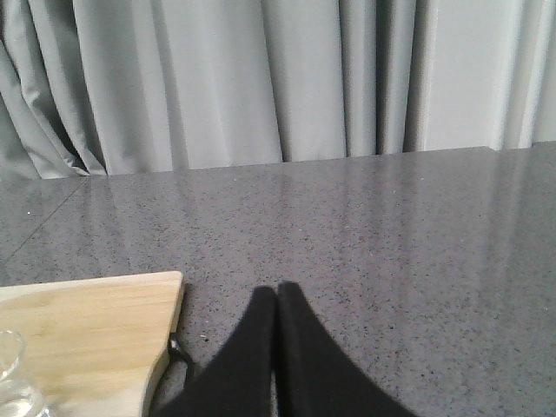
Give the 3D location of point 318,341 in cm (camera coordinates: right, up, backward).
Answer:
(0.7, -2.8, -8.5)

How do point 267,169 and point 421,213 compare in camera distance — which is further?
point 267,169

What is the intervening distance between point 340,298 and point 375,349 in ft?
0.21

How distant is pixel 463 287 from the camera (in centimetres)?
38.1

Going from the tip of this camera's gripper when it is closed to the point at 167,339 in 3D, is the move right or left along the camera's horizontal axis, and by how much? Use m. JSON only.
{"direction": "left", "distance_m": 0.086}

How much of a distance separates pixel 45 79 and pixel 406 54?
54.8cm

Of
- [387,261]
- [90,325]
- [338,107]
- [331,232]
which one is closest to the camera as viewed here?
[90,325]

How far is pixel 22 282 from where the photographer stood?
43.3 centimetres

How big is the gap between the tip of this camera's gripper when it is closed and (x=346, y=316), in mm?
253

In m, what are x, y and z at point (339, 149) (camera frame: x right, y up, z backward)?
(0.098, 0.084, -0.719)

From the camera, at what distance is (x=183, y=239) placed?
1.622ft

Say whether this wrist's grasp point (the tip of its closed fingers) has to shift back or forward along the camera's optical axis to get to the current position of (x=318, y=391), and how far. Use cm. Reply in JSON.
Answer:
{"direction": "back", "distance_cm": 4.9}

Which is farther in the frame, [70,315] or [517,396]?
[70,315]

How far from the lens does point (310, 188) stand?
60.8 cm

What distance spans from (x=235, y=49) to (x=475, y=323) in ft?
1.62

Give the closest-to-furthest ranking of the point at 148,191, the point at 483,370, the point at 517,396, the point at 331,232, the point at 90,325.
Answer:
the point at 517,396
the point at 483,370
the point at 90,325
the point at 331,232
the point at 148,191

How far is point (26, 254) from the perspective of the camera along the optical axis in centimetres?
48.7

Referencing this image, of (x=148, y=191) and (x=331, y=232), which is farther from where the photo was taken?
(x=148, y=191)

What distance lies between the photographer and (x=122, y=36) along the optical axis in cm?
64.2

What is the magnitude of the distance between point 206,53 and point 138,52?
4.12 inches

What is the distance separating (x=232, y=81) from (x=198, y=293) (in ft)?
1.24

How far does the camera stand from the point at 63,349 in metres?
0.32

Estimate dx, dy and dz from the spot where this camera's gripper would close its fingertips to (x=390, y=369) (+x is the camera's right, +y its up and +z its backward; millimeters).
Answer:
(76, -88, -185)

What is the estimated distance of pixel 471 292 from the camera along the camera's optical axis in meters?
0.38

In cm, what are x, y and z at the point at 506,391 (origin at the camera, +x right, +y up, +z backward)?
(14.7, -12.6, -28.1)

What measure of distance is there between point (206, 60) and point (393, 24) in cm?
29.2

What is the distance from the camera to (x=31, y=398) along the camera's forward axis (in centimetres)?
27.4
